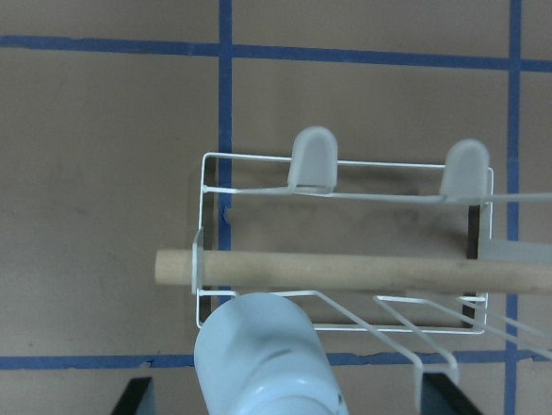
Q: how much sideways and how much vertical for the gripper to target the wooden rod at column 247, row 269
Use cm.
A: 1.4 cm to the left; 4.1 cm up
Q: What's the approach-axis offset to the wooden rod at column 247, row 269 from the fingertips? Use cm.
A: Around 1.3 cm
